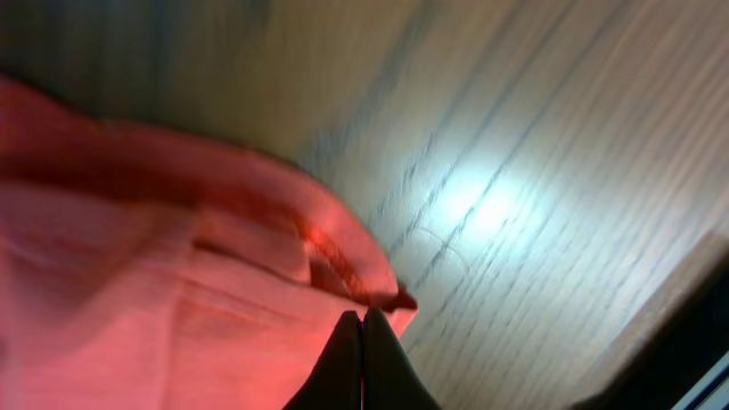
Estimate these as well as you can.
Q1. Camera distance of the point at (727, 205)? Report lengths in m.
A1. The camera is 0.144 metres from the point at (727, 205).

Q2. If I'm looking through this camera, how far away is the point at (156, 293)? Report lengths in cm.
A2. It's 11.8 centimetres away.

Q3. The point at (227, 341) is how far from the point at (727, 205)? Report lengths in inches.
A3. ~7.8 inches

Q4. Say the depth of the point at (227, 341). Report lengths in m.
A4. Looks like 0.130 metres.

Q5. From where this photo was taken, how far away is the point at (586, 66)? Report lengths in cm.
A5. 11.5 centimetres from the camera.

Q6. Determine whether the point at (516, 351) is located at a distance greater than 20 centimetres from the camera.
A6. No.

